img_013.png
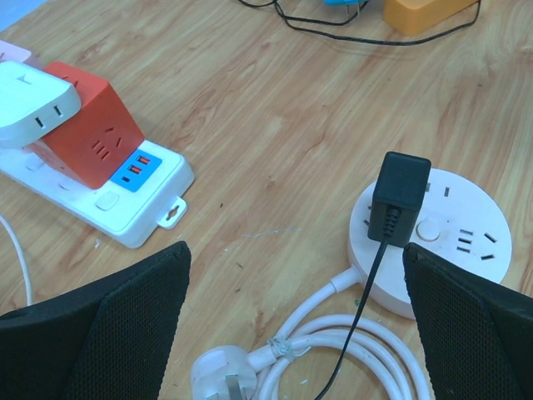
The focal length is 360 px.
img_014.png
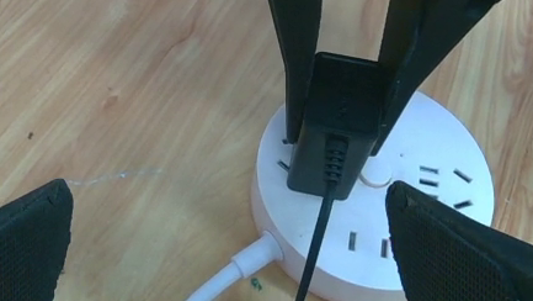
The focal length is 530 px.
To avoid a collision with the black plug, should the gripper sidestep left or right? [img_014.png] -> Left.
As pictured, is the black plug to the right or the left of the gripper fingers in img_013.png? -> Right.
